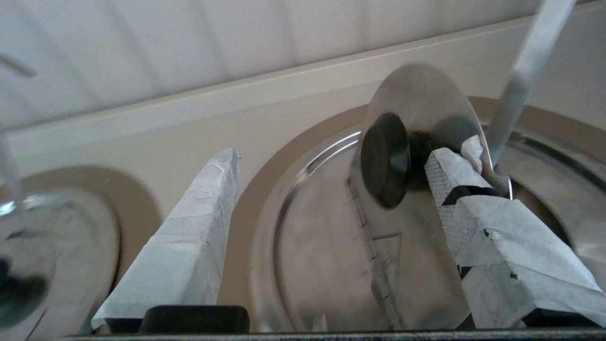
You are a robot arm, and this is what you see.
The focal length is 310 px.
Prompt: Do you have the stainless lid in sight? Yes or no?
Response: yes

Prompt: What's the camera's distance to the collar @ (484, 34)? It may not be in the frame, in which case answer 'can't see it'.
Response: can't see it

